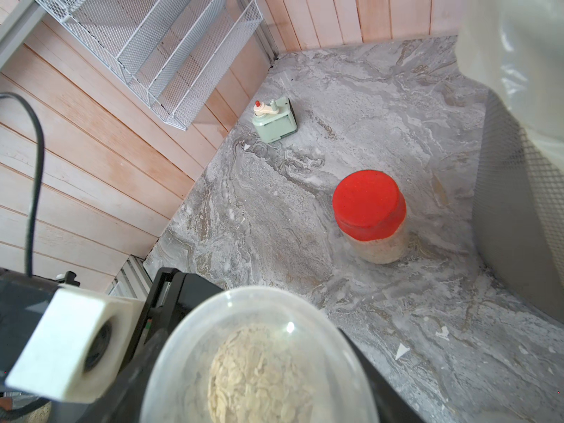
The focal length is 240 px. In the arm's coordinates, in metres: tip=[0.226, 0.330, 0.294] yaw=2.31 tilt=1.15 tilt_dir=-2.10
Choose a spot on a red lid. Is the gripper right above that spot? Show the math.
Red lid: pixel (368, 201)
Where the gripper would land: (252, 343)
Gap right in the image ≈ 0.049 m
Gap up in the image ≈ 0.131 m
Image right, in the arm's axes = (cos(yaw), sin(yaw)) = (cos(2.31), sin(2.31)) = (-0.674, 0.739)
Image up, in the arm's axes = (-sin(yaw), cos(yaw)) = (-0.739, -0.674)
Move = gap right × image right + gap up × image up = 0.049 × (-0.674, 0.739) + 0.131 × (-0.739, -0.674) = (-0.130, -0.052) m
Goal = tip + move = (0.226, 0.330) + (-0.130, -0.052) = (0.096, 0.278) m
Distance to move = √((-0.130)² + (-0.052)²) = 0.140 m
Lined up (within 0.02 m)? 0.140 ≥ 0.02, so no
